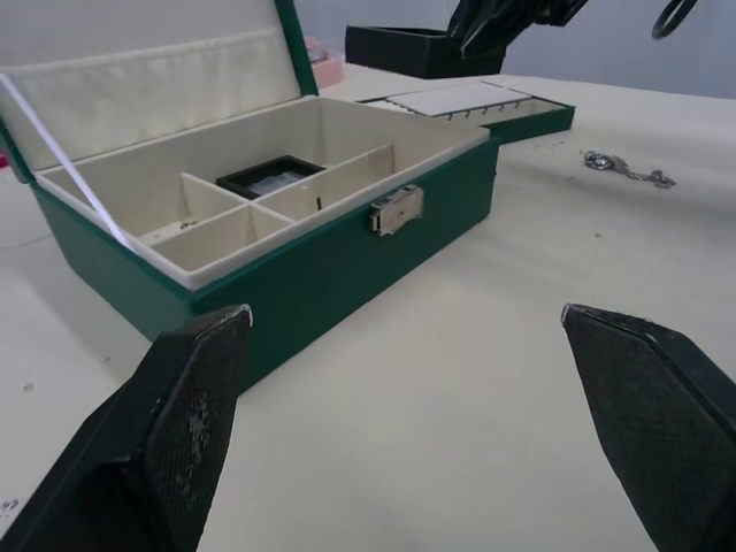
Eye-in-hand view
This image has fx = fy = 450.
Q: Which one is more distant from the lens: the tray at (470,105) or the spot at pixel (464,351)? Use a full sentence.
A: Measured from the camera, the farther of the tray at (470,105) and the spot at pixel (464,351) is the tray at (470,105).
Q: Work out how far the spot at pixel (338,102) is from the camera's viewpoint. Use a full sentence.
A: The spot at pixel (338,102) appears at a camera distance of 0.370 meters.
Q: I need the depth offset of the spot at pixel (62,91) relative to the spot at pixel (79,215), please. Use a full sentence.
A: With the spot at pixel (79,215) set to zero depth, the spot at pixel (62,91) sits at 0.065 meters.
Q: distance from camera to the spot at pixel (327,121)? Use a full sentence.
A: In camera coordinates, the spot at pixel (327,121) has a depth of 0.385 meters.
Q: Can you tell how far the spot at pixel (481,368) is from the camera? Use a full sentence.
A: The spot at pixel (481,368) is at a depth of 0.199 meters.
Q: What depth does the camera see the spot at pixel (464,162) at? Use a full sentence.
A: The distance from the camera to the spot at pixel (464,162) is 0.268 meters.
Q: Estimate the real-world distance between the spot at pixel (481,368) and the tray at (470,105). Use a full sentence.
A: From the spot at pixel (481,368) to the tray at (470,105) it is 0.380 meters.
